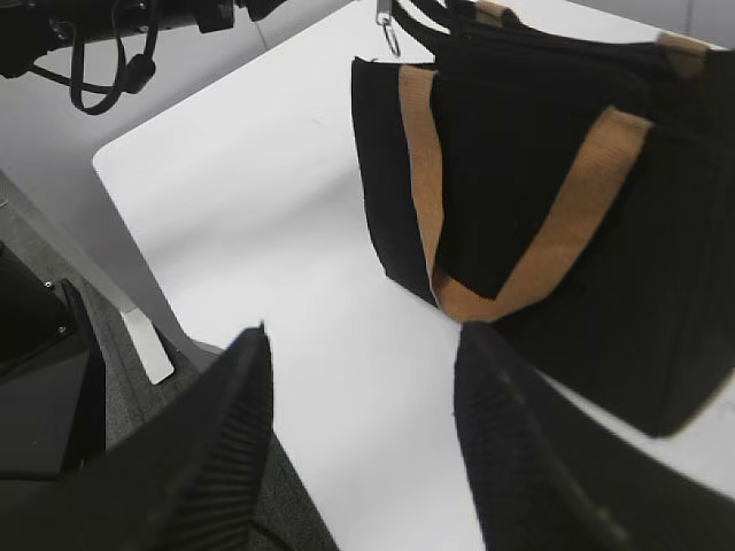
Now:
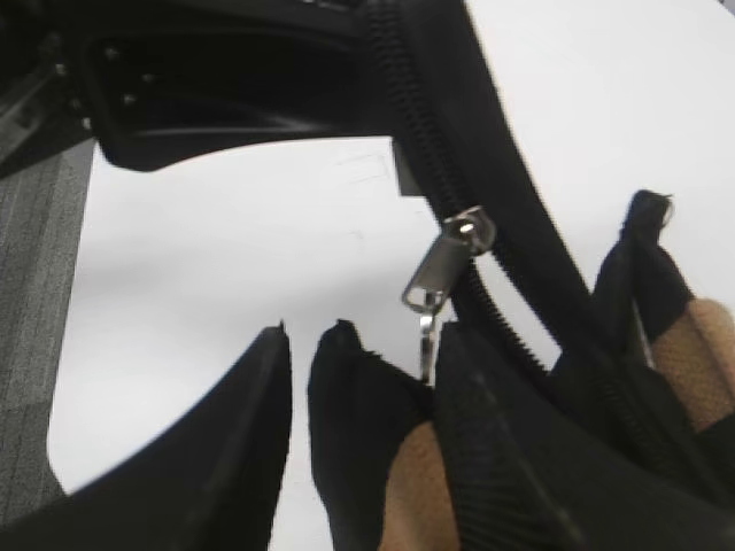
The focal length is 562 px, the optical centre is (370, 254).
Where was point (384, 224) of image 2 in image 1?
[343, 162]
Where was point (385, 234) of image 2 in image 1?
[346, 166]
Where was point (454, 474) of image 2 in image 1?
on the gripper
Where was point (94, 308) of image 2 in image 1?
[174, 276]
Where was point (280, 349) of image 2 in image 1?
on the gripper
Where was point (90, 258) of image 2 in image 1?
[154, 256]
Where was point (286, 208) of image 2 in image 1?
[276, 179]
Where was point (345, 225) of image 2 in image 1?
[319, 172]
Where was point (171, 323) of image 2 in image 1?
[233, 259]
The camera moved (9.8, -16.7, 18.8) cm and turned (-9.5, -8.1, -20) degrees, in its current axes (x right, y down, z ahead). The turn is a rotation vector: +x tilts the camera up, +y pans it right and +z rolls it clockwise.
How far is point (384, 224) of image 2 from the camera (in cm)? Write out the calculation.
Match in image 1: (343, 162)
Lens distortion: small
Corrected for the turn = (343, 162) rotated by (9.5, 8.1, 20) degrees = (473, 74)
Disparity in y = 74 − 224 = -150 px
Pixels from centre = 74 − 254 = -180 px
Depth = (focal length × move down − pixels from centre × move ahead) ÷ disparity = (562 × (-16.7) − (-180) × 18.8) ÷ (-150) = (-9385.4 − (-3384)) ÷ (-150) = -6001.4 ÷ (-150) = 40.0 cm
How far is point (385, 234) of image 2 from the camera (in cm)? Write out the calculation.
Match in image 1: (346, 166)
Lens distortion: small
Corrected for the turn = (346, 166) rotated by (9.5, 8.1, 20) degrees = (475, 79)
Disparity in y = 79 − 234 = -155 px
Pixels from centre = 79 − 254 = -175 px
Depth = (focal length × move down − pixels from centre × move ahead) ÷ disparity = (562 × (-16.7) − (-175) × 18.8) ÷ (-155) = (-9385.4 − (-3290)) ÷ (-155) = -6095.4 ÷ (-155) = 39.3 cm
